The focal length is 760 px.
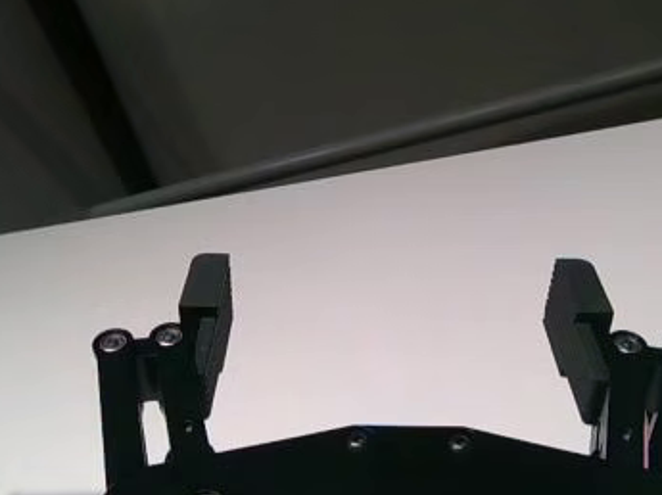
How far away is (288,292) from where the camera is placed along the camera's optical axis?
0.401 meters

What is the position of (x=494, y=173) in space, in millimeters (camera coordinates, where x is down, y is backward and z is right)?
(-43, -431, 94)

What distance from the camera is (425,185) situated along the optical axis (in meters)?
0.446

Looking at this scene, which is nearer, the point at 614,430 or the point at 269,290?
the point at 614,430

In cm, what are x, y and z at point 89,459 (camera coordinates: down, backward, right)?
(9.4, -34.5, -10.7)

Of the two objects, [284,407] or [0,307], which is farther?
[0,307]

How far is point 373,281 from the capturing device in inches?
15.17

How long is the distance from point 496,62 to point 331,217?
0.560 metres

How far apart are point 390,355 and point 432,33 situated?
0.656 meters

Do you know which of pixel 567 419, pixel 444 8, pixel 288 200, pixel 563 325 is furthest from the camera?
pixel 444 8

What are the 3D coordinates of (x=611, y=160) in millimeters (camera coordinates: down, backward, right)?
(-47, -405, 152)

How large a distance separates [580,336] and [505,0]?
2.635 ft

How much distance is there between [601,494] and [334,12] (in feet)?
2.791

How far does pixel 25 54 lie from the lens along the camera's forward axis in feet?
3.018

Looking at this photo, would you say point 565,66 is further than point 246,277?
Yes

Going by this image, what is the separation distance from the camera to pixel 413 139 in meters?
0.794

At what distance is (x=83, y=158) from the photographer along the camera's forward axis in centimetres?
100.2

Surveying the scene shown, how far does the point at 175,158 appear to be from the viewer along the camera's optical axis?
1049 millimetres

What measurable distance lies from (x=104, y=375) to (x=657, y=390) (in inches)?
3.99

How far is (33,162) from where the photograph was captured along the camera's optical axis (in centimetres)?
89.2

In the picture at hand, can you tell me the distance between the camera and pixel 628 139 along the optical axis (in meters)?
0.416

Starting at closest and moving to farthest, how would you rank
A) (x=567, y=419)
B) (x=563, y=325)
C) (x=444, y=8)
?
(x=563, y=325), (x=567, y=419), (x=444, y=8)

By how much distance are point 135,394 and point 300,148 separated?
2.922ft
